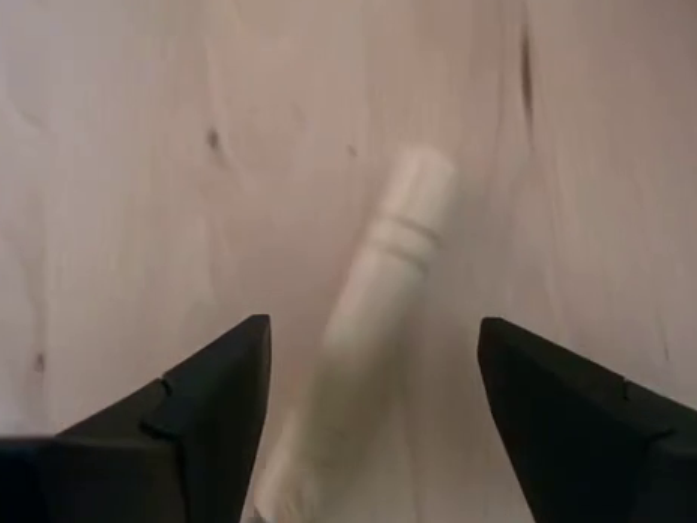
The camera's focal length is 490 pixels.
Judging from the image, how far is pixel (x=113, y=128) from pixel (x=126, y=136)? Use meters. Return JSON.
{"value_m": 0.005}
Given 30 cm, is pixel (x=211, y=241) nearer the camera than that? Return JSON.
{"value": true}
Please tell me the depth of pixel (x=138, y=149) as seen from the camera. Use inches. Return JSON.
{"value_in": 5.3}
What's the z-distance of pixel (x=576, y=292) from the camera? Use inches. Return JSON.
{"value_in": 4.9}
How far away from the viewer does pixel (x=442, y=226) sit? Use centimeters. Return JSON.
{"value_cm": 12.9}
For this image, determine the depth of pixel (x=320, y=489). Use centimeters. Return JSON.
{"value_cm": 12.1}
